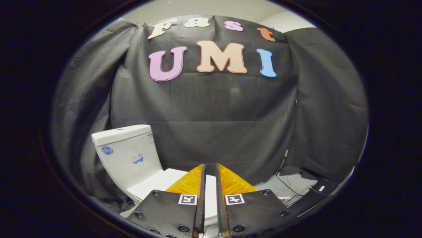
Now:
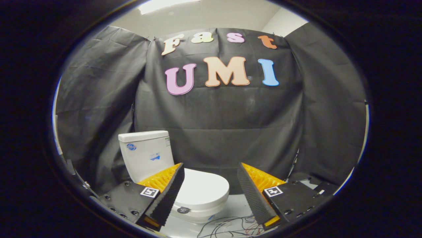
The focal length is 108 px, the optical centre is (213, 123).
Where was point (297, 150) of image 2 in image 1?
[289, 144]
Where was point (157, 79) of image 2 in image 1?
[139, 64]
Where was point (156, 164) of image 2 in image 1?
[140, 167]
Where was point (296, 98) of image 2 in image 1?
[290, 91]
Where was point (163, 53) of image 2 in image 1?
[149, 36]
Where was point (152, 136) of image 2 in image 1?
[133, 134]
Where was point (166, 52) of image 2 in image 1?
[154, 36]
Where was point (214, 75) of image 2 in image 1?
[207, 59]
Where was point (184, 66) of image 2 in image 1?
[172, 49]
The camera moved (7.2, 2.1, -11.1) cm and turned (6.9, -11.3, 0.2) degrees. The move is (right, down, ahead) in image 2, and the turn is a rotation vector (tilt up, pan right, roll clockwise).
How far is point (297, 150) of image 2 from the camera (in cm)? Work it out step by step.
In image 1: (289, 144)
Lens distortion: too large to triangulate
Depth ≈ 68.4 cm
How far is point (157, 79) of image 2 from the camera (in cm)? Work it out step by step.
In image 1: (139, 64)
Lens distortion: too large to triangulate
Depth ≈ 82.6 cm
